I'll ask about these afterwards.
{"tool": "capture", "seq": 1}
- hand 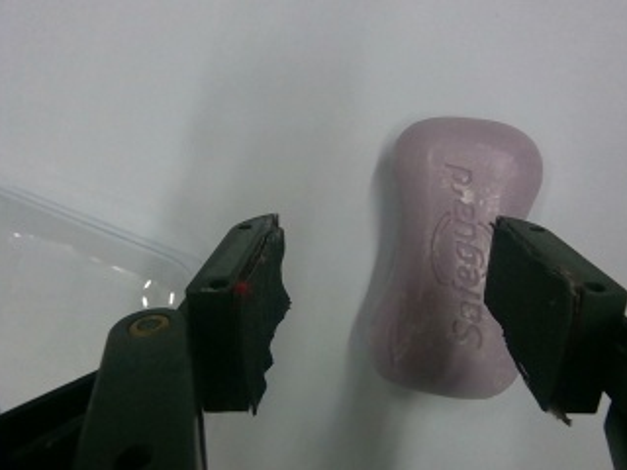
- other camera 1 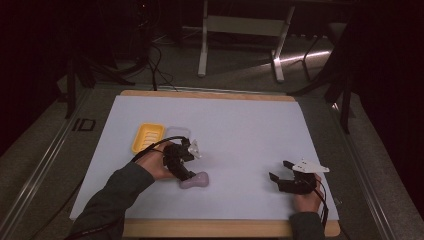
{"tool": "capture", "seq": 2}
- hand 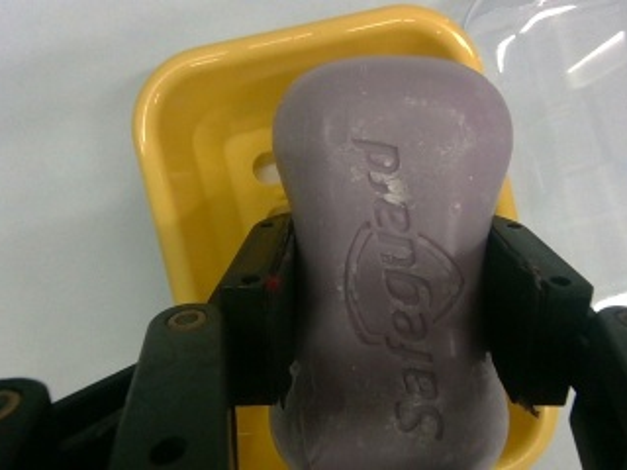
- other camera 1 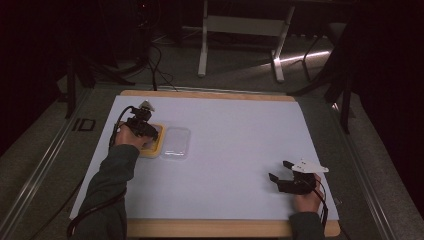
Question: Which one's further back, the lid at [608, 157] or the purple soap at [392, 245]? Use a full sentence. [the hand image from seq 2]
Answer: Between the lid at [608, 157] and the purple soap at [392, 245], the more distant from the lens is the lid.

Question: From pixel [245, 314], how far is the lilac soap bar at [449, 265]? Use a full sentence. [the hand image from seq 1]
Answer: The 3D distance between pixel [245, 314] and the lilac soap bar at [449, 265] comes to 7.4 centimetres.

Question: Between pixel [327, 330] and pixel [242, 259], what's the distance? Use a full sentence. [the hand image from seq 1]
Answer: Pixel [242, 259] lies at a distance from pixel [327, 330] of about 8.7 centimetres.

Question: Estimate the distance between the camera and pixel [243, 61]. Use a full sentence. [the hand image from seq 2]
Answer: As far as I can tell, pixel [243, 61] is 10.7 centimetres from the camera.

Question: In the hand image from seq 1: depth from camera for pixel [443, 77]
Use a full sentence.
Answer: The depth of pixel [443, 77] is 16.5 centimetres.

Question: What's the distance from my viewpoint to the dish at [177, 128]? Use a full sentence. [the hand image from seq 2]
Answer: The camera sees the dish at [177, 128] at a depth of 11.6 centimetres.

